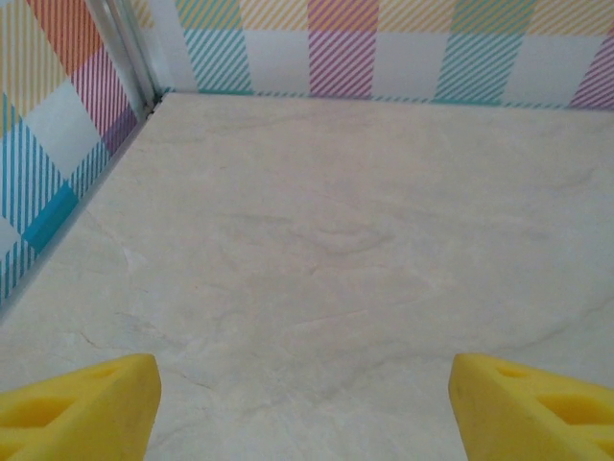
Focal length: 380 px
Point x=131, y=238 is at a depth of 37.3 cm.
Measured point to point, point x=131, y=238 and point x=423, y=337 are 28.6 cm apart.
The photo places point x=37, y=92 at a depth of 40.5 cm.
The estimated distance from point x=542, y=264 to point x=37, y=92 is 53.6 cm.
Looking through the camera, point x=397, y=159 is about 42.8 cm away.
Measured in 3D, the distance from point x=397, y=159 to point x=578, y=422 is 38.1 cm.
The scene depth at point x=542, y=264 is 32.8 cm.
